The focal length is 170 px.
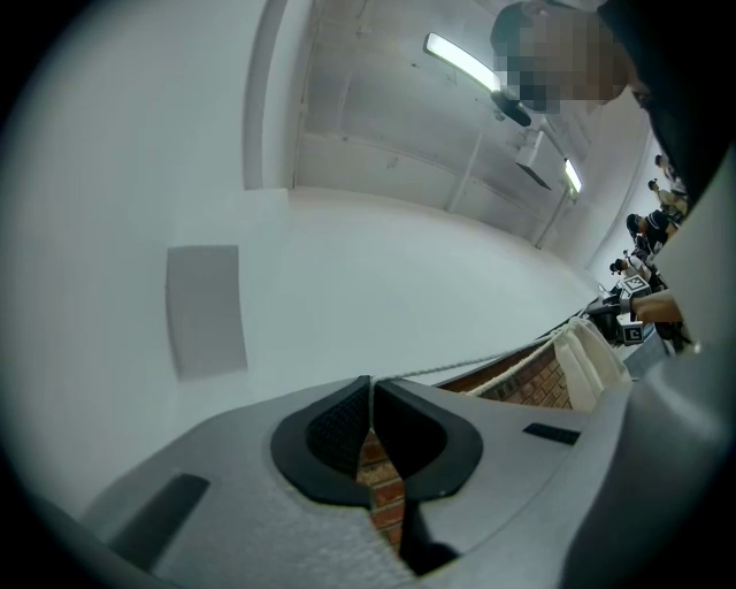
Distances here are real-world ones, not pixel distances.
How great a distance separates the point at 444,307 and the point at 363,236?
0.515 metres

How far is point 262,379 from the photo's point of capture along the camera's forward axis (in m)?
0.299

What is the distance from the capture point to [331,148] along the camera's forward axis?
1.228m

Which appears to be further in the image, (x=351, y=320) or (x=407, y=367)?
(x=351, y=320)

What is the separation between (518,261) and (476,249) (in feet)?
1.875

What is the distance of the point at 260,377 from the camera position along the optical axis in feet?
0.982

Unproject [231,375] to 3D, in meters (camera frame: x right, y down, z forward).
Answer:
(-0.255, 0.158, 0.260)

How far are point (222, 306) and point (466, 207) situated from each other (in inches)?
97.10

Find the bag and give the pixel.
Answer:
(592, 362)

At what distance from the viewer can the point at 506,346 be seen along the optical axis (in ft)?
1.662

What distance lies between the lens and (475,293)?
69.8 centimetres

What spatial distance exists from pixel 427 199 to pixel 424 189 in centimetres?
12.2

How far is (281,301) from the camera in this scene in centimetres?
44.7

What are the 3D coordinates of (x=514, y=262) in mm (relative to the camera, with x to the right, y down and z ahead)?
(1258, -250, 1204)

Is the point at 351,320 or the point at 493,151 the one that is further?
the point at 493,151

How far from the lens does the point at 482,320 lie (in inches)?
22.81

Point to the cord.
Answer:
(465, 362)

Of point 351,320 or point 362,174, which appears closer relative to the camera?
point 351,320

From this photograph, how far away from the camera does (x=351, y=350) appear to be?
397mm
